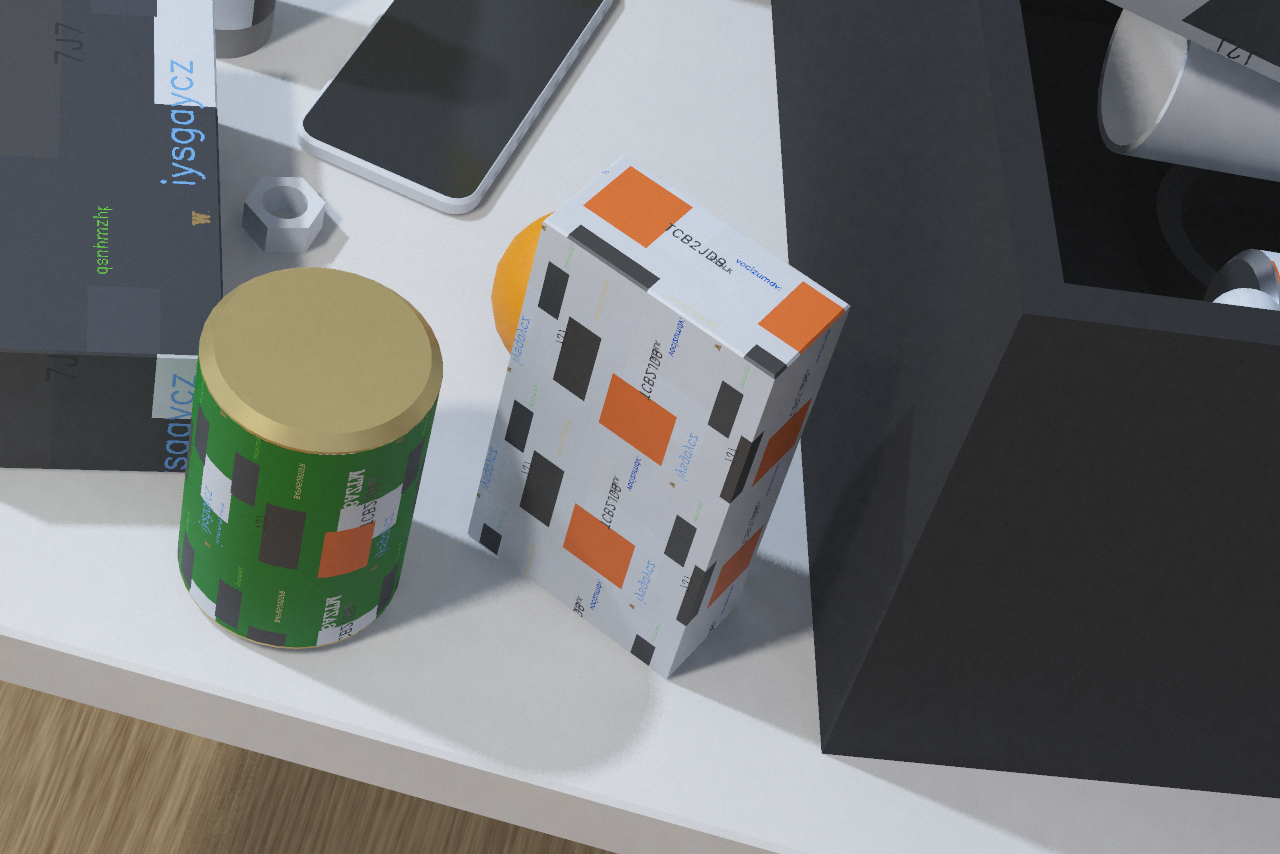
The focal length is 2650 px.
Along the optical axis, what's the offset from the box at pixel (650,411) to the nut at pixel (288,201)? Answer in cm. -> 17.2 centimetres
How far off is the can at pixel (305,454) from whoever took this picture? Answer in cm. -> 78.2 centimetres
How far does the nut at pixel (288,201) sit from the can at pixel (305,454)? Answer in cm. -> 22.2 centimetres
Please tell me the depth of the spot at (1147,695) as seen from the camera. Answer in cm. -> 85.4 centimetres
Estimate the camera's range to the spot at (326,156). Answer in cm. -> 100.3 centimetres
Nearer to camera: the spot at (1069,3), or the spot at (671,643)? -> the spot at (671,643)
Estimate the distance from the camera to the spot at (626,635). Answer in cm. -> 88.4 centimetres
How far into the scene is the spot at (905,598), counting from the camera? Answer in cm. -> 81.2 centimetres
